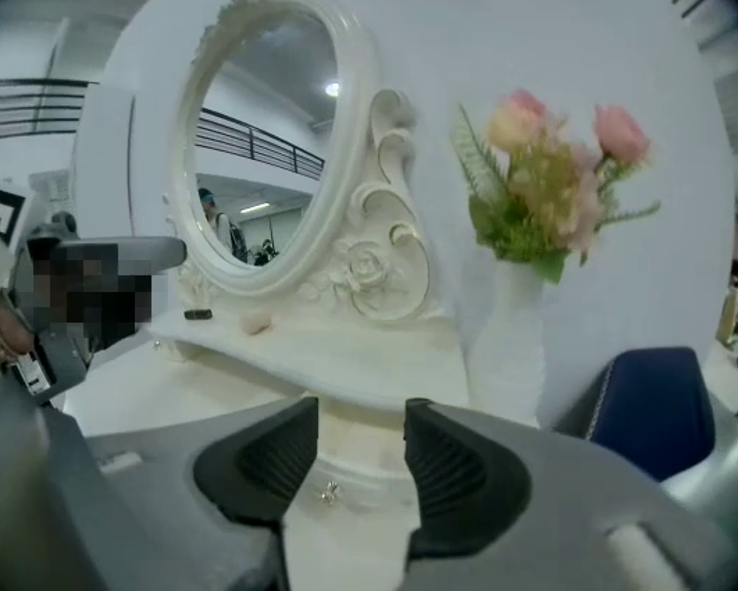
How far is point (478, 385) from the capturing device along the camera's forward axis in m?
0.215

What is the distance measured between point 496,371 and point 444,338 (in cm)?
8.4

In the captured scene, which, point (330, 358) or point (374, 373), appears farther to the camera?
point (330, 358)

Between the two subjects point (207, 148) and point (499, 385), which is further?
point (207, 148)

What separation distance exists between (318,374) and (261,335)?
155 millimetres

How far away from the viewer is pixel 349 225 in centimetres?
27.9

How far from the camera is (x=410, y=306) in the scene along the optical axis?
0.282 meters

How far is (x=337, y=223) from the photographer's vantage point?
277 millimetres

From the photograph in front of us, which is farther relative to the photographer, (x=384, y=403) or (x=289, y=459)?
(x=384, y=403)

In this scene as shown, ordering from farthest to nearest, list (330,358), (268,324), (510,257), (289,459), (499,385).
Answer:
(268,324) → (330,358) → (499,385) → (510,257) → (289,459)

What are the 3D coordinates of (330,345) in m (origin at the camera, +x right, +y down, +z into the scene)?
(-0.053, 0.069, 0.280)

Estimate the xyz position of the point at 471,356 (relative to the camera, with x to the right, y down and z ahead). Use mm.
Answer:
(124, 74, 236)

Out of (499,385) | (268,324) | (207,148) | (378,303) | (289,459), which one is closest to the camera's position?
(289,459)

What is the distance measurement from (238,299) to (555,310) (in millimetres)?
520

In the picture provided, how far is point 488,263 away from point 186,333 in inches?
20.83

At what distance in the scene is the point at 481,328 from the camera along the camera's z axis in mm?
230

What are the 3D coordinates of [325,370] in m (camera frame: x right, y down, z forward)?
(-0.048, 0.084, 0.224)

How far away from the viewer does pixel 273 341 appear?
296 millimetres

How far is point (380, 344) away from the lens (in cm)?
27.5

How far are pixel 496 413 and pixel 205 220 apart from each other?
2.178 ft

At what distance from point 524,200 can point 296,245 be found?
28.4cm

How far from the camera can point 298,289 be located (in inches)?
13.41

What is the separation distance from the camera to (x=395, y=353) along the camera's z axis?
25.0cm
